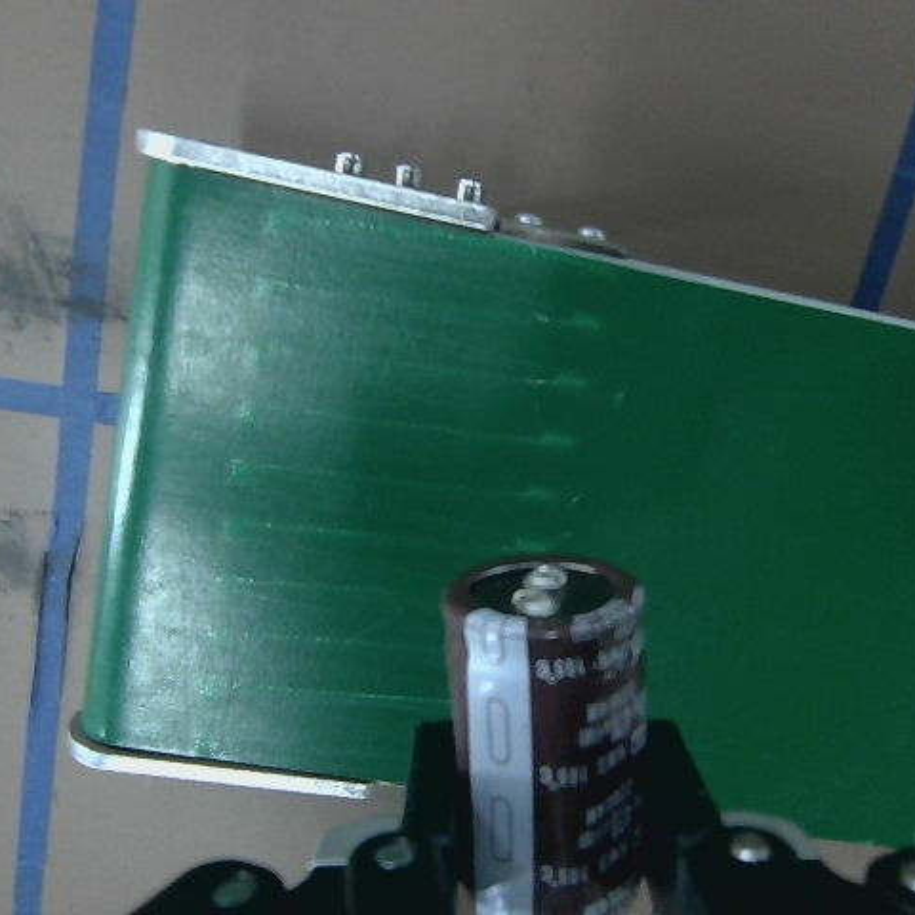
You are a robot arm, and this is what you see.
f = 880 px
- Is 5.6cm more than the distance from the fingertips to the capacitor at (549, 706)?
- Yes
